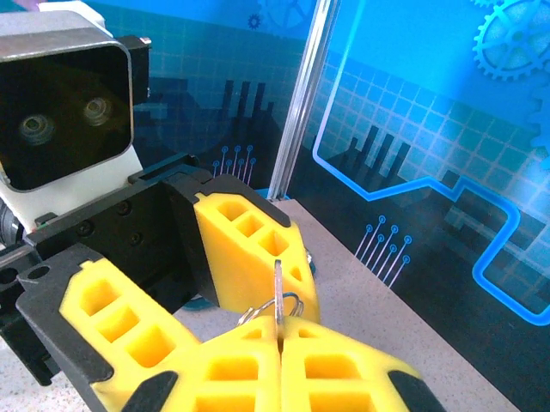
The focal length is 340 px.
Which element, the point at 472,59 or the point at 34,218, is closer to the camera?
the point at 34,218

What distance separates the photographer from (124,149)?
0.410 feet

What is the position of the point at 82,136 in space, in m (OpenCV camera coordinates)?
(-0.063, -0.024, 0.108)

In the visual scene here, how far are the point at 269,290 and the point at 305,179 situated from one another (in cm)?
82.6

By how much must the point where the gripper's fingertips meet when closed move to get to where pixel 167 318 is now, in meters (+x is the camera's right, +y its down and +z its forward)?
(-0.033, -0.003, 0.004)

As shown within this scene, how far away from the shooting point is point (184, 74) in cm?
69.0

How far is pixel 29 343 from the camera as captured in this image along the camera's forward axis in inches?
4.64

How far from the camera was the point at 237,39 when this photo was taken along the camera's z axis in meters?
0.71

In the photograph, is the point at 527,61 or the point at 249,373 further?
the point at 527,61

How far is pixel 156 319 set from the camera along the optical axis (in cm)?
9.6

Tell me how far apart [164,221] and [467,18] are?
2.113ft

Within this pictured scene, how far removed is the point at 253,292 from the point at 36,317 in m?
0.07

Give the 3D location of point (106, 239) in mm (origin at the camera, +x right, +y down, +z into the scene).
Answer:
(-66, 12, 130)

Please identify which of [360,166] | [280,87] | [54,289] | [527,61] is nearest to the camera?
[54,289]

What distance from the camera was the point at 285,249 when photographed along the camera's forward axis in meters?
0.13

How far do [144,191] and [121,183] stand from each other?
17mm

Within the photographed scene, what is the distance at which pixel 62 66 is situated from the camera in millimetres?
89

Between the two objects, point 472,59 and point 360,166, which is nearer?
point 472,59

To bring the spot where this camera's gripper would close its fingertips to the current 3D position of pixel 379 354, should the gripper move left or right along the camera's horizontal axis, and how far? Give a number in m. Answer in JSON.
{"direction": "right", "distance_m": 0.020}

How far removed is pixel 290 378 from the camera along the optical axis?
61mm

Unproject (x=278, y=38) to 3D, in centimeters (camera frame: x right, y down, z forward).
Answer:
(0.4, -38.9, 76.0)

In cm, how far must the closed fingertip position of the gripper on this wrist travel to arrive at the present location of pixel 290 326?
1.2

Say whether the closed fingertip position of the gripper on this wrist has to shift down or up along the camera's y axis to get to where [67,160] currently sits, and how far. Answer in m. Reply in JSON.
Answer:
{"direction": "up", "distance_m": 0.051}

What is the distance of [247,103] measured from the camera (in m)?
0.81

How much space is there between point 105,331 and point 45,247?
0.147 feet

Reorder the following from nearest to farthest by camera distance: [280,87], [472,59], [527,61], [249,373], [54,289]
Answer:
[249,373] → [54,289] → [527,61] → [472,59] → [280,87]

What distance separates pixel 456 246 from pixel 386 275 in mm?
178
